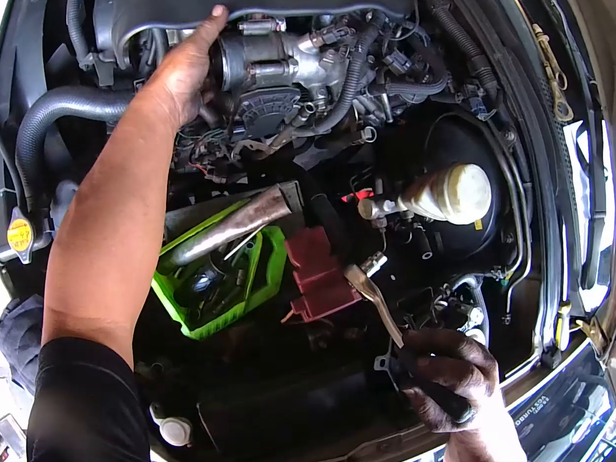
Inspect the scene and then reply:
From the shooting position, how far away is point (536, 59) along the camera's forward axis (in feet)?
0.963

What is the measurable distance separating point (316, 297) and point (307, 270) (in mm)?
31

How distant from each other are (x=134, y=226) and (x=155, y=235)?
0.117 feet

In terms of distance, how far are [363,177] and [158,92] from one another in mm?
437

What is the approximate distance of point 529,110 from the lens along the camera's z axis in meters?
0.312

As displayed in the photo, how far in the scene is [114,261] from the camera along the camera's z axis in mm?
208

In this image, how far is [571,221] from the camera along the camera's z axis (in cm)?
33.0

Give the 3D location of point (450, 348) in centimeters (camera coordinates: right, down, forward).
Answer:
(11.6, 9.3, 21.3)

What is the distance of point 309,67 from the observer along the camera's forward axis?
1.091ft

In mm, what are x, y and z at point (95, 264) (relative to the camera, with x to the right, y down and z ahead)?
(-161, 24, 192)

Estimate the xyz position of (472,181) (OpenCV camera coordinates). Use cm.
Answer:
(21.0, -6.4, 34.7)

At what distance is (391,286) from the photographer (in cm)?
58.5

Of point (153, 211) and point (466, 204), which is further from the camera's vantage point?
point (466, 204)

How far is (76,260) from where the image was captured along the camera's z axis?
18.1 cm

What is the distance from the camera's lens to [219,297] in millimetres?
495

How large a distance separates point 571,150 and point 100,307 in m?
0.590

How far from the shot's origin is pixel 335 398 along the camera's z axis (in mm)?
338

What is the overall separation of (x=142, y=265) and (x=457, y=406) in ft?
0.953

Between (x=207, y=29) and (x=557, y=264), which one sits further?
(x=557, y=264)

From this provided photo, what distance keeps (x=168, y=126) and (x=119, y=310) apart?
0.181m
